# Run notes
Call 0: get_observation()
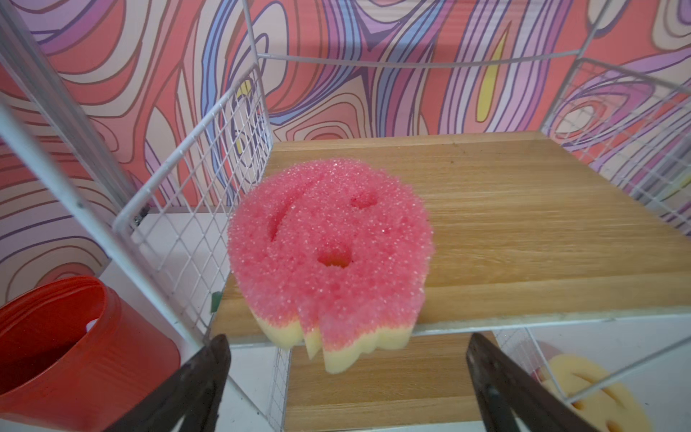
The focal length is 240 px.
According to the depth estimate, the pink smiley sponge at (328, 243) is 10.8 cm from the camera.
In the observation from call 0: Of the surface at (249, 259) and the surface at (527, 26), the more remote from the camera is the surface at (527, 26).
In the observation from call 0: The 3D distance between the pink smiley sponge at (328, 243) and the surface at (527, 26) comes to 49.5 cm.
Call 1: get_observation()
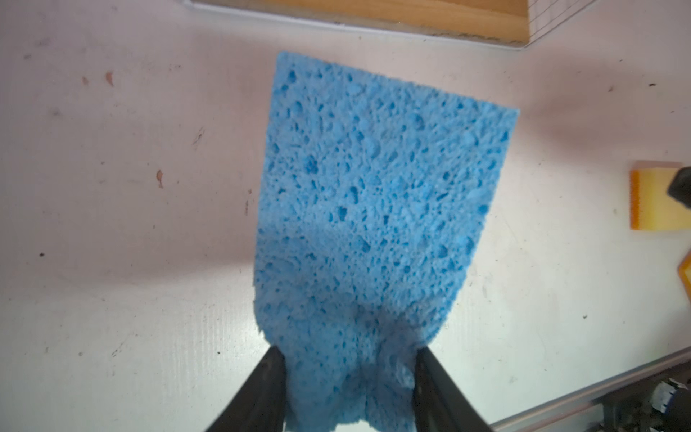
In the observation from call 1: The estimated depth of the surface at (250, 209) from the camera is 17.6 cm.
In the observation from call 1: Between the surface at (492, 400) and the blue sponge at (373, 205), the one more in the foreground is the blue sponge at (373, 205).
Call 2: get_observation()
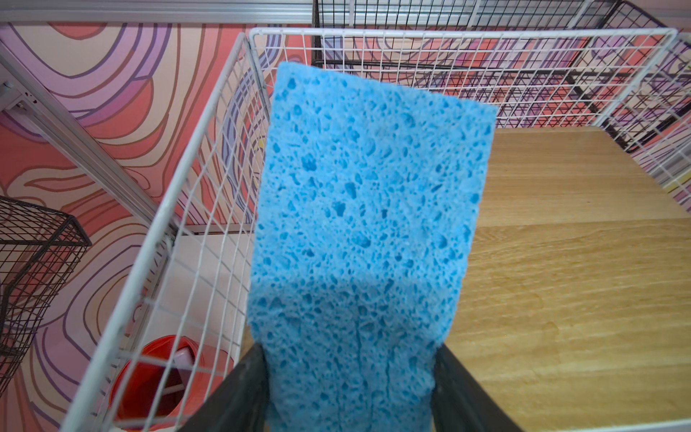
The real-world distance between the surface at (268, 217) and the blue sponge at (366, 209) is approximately 3.0 cm.
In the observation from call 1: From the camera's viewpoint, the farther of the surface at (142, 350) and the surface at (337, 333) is the surface at (142, 350).
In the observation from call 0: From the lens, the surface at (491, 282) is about 13.5 cm away.
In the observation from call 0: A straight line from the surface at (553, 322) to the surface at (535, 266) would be 3.0 cm long.
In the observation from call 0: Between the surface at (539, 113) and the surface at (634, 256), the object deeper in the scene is the surface at (539, 113).
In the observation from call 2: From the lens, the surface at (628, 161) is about 19.6 cm away.
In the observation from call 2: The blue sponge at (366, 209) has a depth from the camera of 7.3 cm.
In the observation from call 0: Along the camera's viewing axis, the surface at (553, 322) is 12.3 cm out.
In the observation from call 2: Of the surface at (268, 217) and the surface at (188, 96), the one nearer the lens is the surface at (268, 217).
